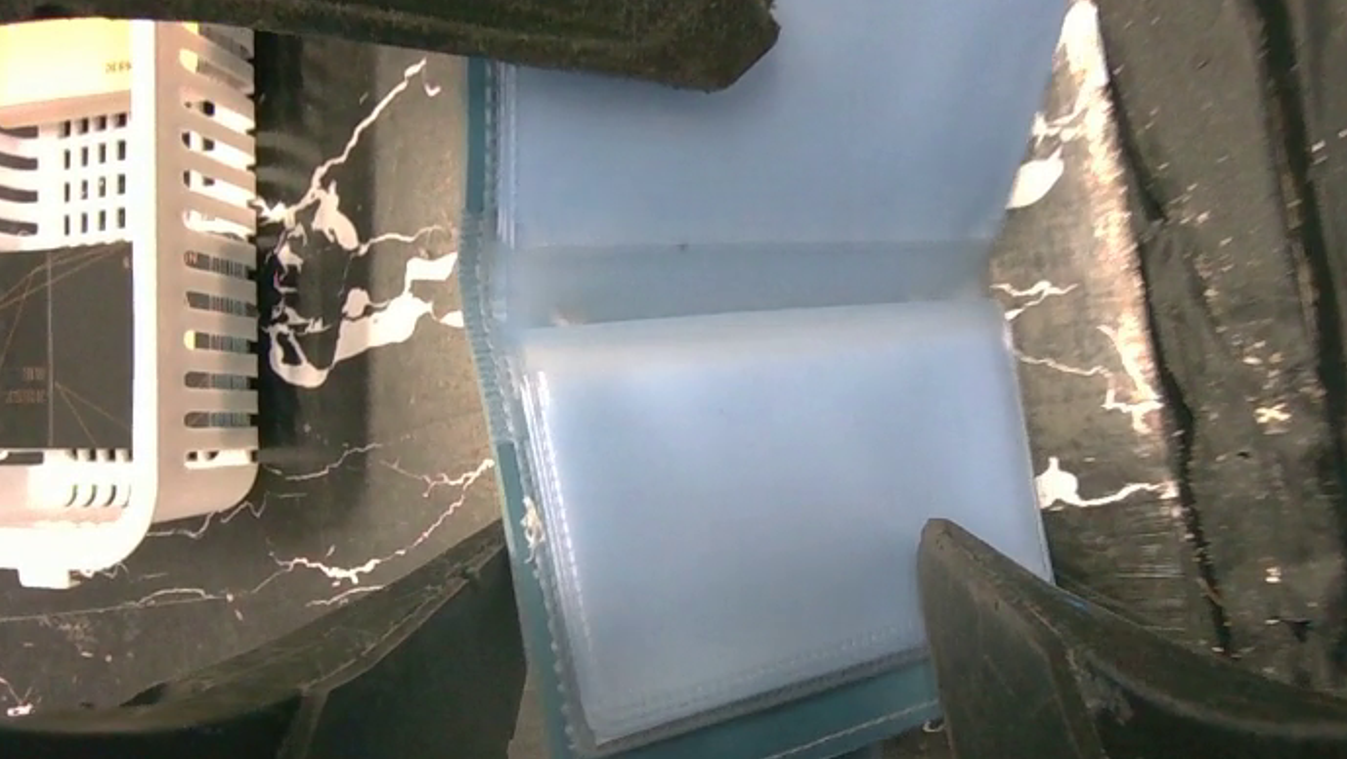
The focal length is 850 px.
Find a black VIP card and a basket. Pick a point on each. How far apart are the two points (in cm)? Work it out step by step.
Black VIP card: pixel (49, 294), depth ≈ 22.6 cm
Basket: pixel (43, 490), depth ≈ 24.3 cm
Gap across the image ≈ 5.6 cm
Depth gap = 24.3 - 22.6 = 1.7 cm
Distance = √(gap across the image² + depth gap²) = √(5.6² + 1.7²) = 5.9 cm
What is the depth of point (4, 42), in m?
0.225
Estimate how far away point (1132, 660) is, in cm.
8.3
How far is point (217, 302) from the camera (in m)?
0.212
